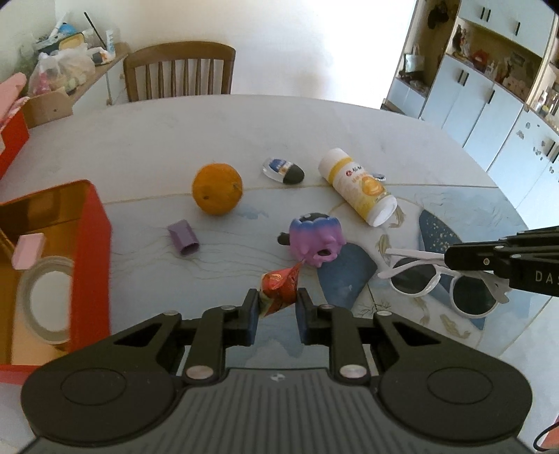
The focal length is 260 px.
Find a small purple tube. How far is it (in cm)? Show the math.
Position in the image: (183, 238)
Edges: (172, 243), (194, 233)
Apparent size = √((194 − 172)² + (243 − 233)²) = 24 px
Real size ≈ 2.4 cm
Depth = focal length × real size / apparent size = 260 × 2.4 / 24 = 26.0 cm
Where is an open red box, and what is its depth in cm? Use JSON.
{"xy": [91, 244], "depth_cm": 18.4}
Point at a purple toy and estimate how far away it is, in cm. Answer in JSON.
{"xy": [316, 238], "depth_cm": 22.4}
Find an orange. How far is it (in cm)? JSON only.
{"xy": [217, 189], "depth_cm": 24.6}
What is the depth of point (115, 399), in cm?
4.3
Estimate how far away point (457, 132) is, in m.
1.83
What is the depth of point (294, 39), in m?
0.91
